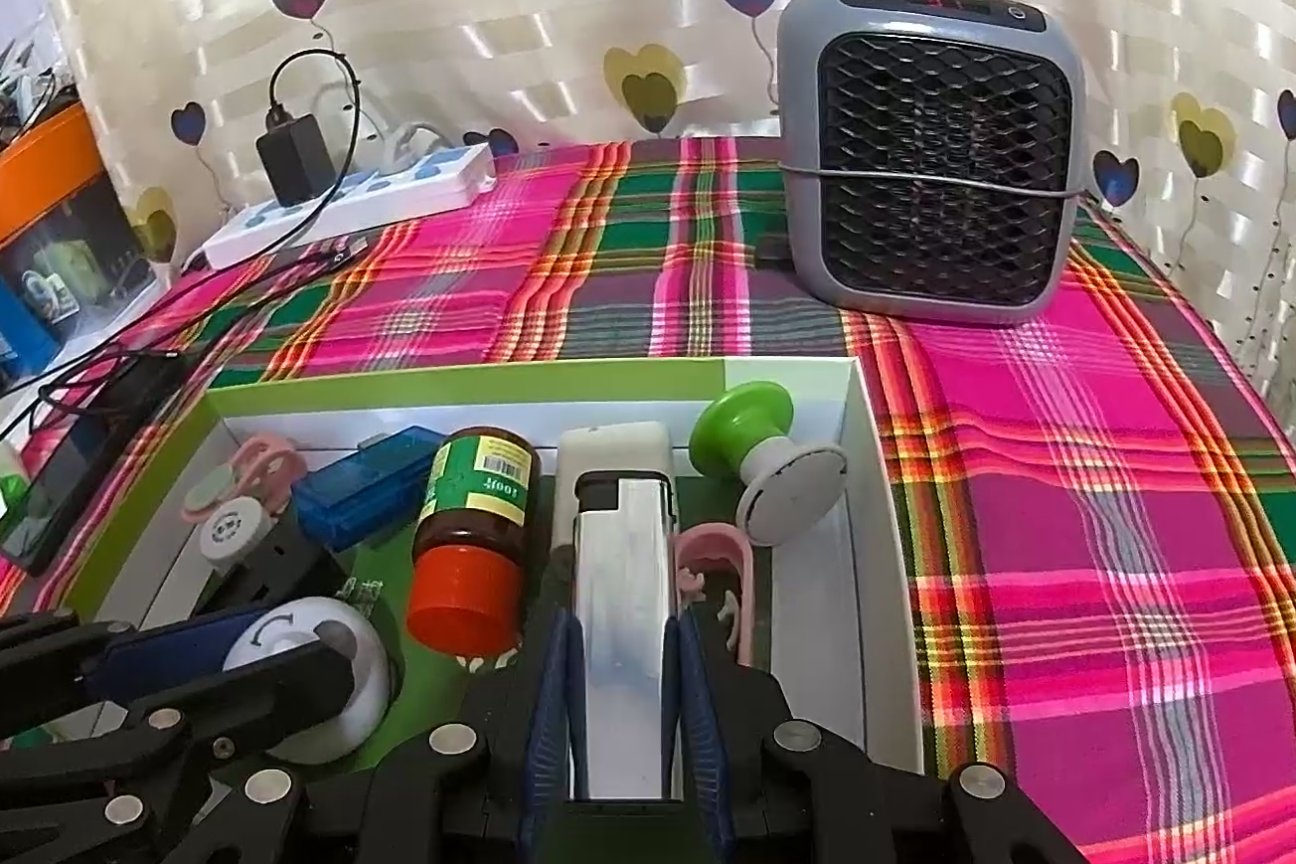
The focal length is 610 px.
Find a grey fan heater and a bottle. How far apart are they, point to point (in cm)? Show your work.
Grey fan heater: at (931, 107), depth ~ 15.7 cm
Bottle: at (468, 547), depth ~ 13.9 cm
Offset in the image plane ~ 19.5 cm
Depth offset = 15.7 - 13.9 = 1.8 cm
Straight-line distance = sqrt(offset in the image plane**2 + depth offset**2) = sqrt(19.5**2 + 1.8**2) = 19.6 cm
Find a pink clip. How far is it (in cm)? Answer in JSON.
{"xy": [706, 547], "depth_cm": 14.5}
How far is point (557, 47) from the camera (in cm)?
37.8
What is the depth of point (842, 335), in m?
0.216
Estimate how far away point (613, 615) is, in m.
0.121
